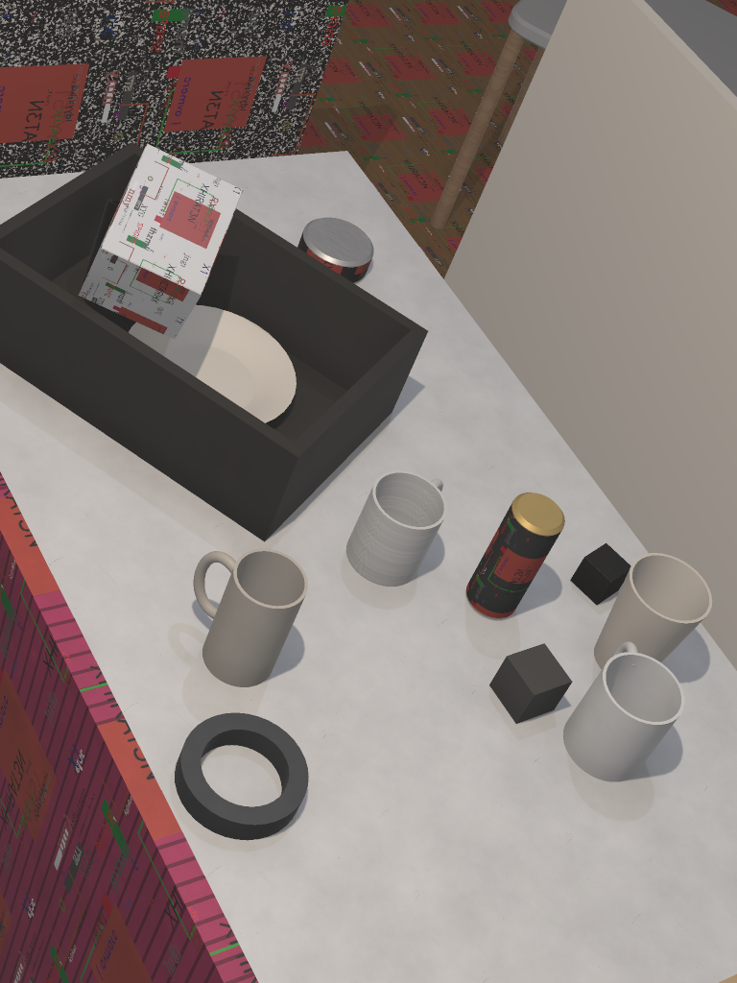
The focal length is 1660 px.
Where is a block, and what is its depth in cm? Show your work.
Pixel: (601, 573)
Edges: (584, 592), (619, 555)
Apparent size = √((619 − 584)² + (592 − 555)²) = 51 px
Actual size ≈ 5.1 cm
Distance = focal length × actual size ÷ apparent size = 1660 × 5.1 ÷ 51 = 166.0 cm
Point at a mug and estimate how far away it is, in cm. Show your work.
Pixel: (614, 731)
Edges: (582, 769), (662, 663)
Apparent size = √((662 − 582)² + (769 − 663)²) = 133 px
Actual size ≈ 12.2 cm
Distance = focal length × actual size ÷ apparent size = 1660 × 12.2 ÷ 133 = 152.3 cm
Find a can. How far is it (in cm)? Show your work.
Pixel: (338, 247)
Edges: (307, 224), (369, 263)
Apparent size = √((369 − 307)² + (263 − 224)²) = 73 px
Actual size ≈ 8.5 cm
Distance = focal length × actual size ÷ apparent size = 1660 × 8.5 ÷ 73 = 193.3 cm
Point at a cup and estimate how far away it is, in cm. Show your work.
Pixel: (663, 594)
Edges: (614, 602), (687, 635)
Apparent size = √((687 − 614)² + (635 − 602)²) = 80 px
Actual size ≈ 7.4 cm
Distance = focal length × actual size ÷ apparent size = 1660 × 7.4 ÷ 80 = 153.6 cm
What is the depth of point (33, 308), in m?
1.590
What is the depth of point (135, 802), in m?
1.045
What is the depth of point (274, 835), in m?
1.381
